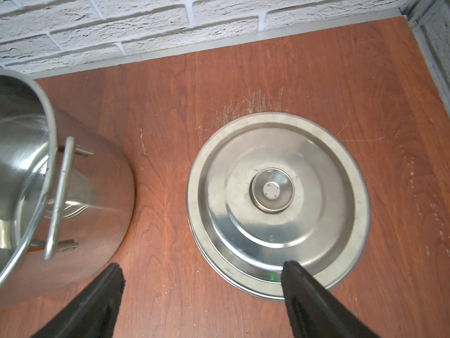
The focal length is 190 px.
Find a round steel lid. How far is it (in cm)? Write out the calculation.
Position in the image: (278, 198)
Endpoints: (190, 225), (364, 183)
Apparent span = √((364 − 190)² + (225 − 183)²) = 179 px
True span ≈ 25.2 cm
Distance = focal length × true span ÷ apparent span = 190 × 25.2 ÷ 179 = 26.7 cm
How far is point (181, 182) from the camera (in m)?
0.317
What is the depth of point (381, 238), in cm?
24.8
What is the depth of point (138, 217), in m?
0.314
